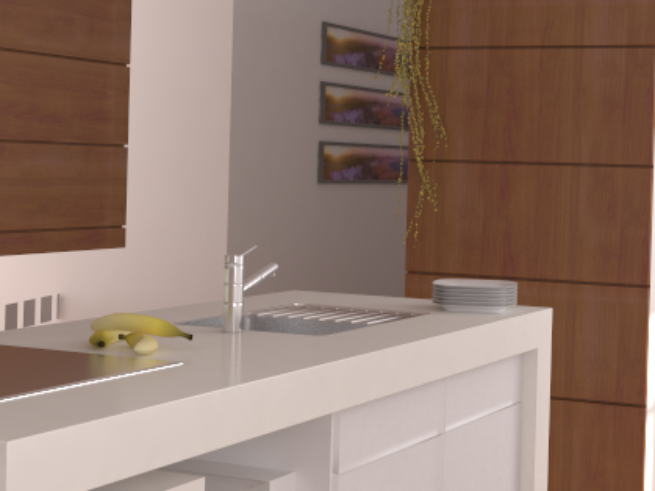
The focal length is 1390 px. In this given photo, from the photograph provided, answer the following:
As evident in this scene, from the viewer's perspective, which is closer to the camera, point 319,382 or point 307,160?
point 319,382

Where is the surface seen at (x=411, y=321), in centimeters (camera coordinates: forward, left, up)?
(341, -21, -19)

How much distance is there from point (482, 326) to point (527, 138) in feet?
4.97

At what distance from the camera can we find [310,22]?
801cm

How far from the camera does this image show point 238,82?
7.38 meters

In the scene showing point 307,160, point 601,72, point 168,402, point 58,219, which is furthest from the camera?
point 307,160

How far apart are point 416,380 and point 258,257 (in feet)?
15.3

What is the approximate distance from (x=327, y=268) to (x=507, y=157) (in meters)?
3.66

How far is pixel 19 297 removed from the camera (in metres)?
8.04

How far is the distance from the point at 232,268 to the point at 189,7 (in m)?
4.53

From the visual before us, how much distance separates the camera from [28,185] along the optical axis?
546 cm

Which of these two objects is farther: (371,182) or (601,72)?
(371,182)

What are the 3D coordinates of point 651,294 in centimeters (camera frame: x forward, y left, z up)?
(457, -108, -17)

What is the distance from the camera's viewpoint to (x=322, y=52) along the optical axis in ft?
26.7

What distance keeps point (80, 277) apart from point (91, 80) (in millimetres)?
2285

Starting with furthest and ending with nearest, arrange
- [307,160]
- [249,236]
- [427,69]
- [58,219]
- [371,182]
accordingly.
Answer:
[371,182]
[307,160]
[249,236]
[58,219]
[427,69]

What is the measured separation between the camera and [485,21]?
478 cm

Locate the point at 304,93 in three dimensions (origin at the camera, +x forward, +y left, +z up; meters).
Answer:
(7.98, 0.13, 0.88)

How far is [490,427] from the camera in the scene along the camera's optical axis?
353cm

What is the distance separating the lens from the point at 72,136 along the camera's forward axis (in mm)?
5664

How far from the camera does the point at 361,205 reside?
28.5 feet

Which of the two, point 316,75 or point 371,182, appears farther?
point 371,182

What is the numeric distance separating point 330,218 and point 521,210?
144 inches
